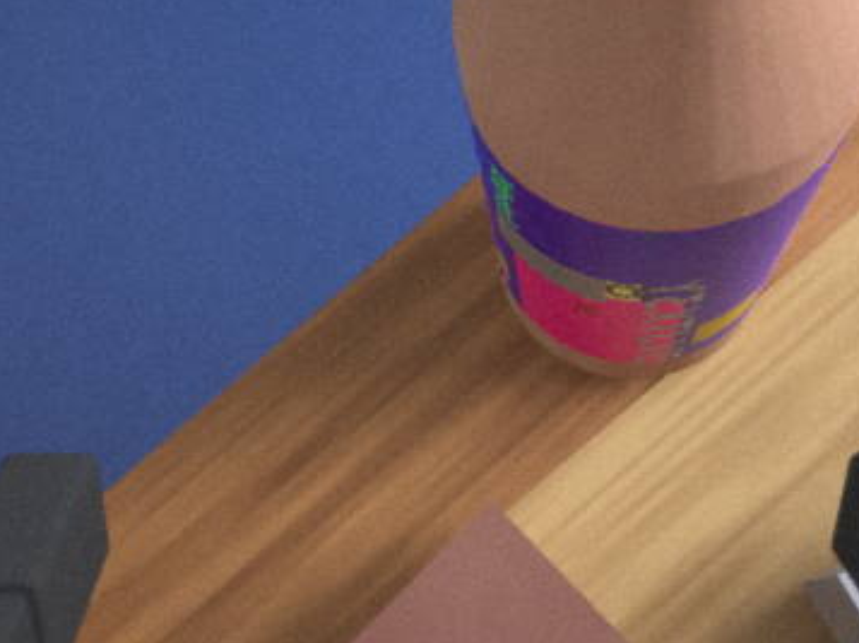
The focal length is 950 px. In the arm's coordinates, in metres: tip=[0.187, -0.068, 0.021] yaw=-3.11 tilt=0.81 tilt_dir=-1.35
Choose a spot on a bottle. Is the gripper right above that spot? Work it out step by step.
Bottle: pixel (670, 6)
Going straight down, the gripper lands at: (513, 556)
Error right in the image ≈ 0.027 m
Error up in the image ≈ 0.058 m
Image right, in the arm's axes = (cos(yaw), sin(yaw)) = (cos(-3.11), sin(-3.11)) = (-1.000, -0.032)
Image up, in the arm's axes = (-sin(yaw), cos(yaw)) = (0.032, -1.000)
Move = error right × image right + error up × image up = 0.027 × (-1.000, -0.032) + 0.058 × (0.032, -1.000) = (-0.025, -0.059) m
New position = tip + move = (0.187, -0.068) + (-0.025, -0.059) = (0.162, -0.127) m
Length of the move = √((-0.025)² + (-0.059)²) = 0.064 m
Lined up (within 0.02 m)? 0.064 ≥ 0.02, so no
